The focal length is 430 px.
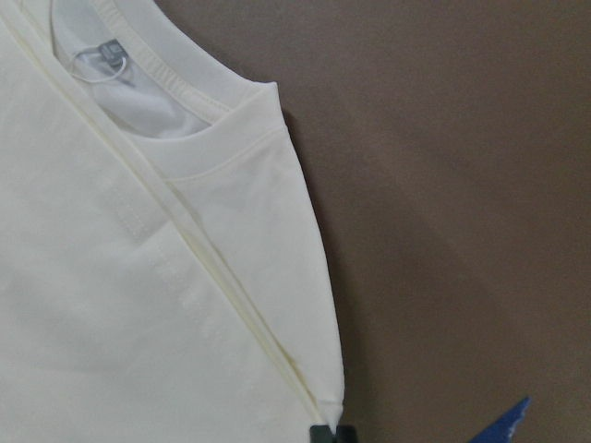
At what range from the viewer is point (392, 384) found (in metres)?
0.196

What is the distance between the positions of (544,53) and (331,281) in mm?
140

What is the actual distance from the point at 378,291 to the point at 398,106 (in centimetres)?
8.8

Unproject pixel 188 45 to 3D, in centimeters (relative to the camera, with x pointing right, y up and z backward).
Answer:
(-5.7, 9.2, -22.6)

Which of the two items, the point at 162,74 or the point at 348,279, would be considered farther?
the point at 162,74

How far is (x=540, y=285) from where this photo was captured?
185 millimetres

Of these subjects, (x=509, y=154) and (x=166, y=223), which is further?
(x=166, y=223)

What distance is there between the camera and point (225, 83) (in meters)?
0.220

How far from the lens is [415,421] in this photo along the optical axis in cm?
19.3

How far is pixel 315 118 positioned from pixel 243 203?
0.181 feet

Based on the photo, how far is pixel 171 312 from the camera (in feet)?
0.723

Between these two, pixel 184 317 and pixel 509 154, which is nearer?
pixel 509 154

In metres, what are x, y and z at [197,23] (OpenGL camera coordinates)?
(-0.053, 0.104, -0.226)

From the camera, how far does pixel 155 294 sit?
0.730 feet

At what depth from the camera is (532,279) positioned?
18.6 cm

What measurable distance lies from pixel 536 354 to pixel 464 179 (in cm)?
8.2

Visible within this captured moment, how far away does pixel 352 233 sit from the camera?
203 mm

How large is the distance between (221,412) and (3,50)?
0.792ft

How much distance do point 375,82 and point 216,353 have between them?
15.4cm

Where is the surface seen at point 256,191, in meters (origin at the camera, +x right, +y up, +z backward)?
(-0.020, 0.014, -0.213)

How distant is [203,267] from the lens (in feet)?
0.714
